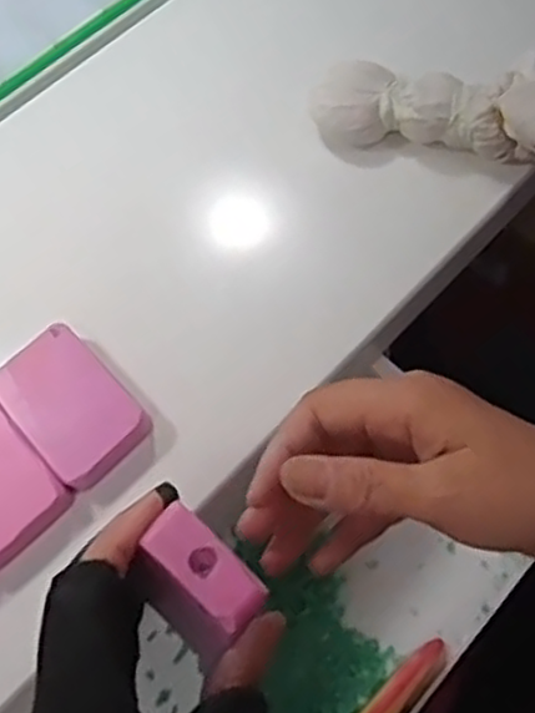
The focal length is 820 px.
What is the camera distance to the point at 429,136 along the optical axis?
0.42 m

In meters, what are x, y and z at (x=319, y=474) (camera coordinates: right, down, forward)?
(0.020, 0.040, 0.302)

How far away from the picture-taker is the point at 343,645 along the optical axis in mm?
469

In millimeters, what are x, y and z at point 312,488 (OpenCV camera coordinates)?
(17, 45, 302)

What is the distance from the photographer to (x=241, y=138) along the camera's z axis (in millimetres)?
864

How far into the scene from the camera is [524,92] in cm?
37.8

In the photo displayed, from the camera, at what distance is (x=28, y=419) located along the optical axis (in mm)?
399

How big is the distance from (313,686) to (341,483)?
0.21 metres

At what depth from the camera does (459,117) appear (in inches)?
16.23

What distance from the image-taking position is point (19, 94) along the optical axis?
49.4cm

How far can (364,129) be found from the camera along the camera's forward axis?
427 millimetres

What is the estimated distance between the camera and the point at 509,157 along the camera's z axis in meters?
0.42

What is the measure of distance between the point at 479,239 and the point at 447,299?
42.6 centimetres

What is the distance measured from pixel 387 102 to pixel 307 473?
0.22m

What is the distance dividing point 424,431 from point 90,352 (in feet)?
0.59

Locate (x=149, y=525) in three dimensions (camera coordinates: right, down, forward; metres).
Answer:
(-0.039, 0.055, 0.299)

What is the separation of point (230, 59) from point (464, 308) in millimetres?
363
